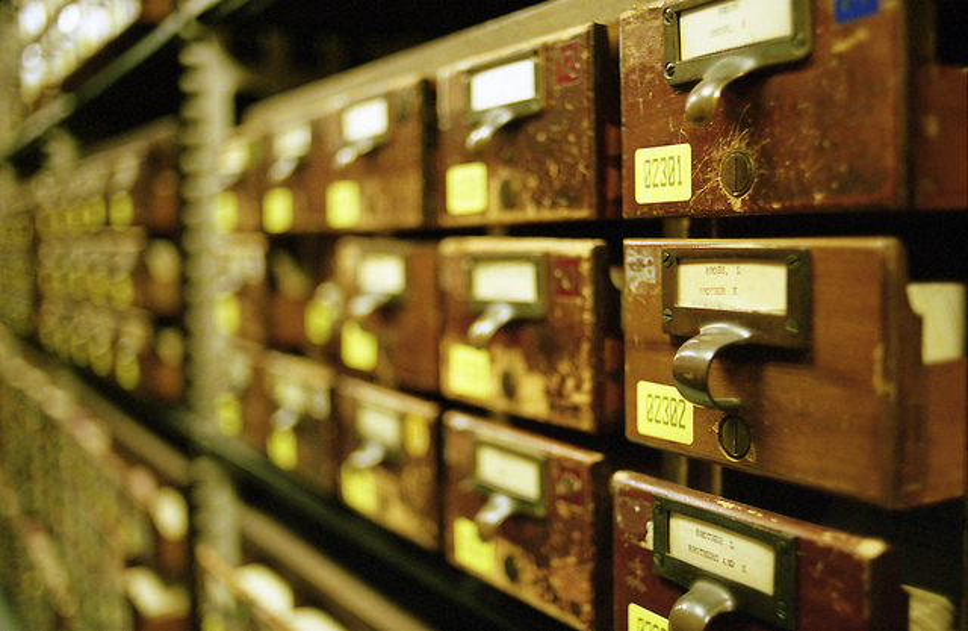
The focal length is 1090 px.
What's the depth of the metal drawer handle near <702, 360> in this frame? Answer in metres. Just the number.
0.516

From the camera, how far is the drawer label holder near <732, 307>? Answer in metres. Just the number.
0.544

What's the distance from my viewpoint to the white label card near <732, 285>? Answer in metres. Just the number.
0.546

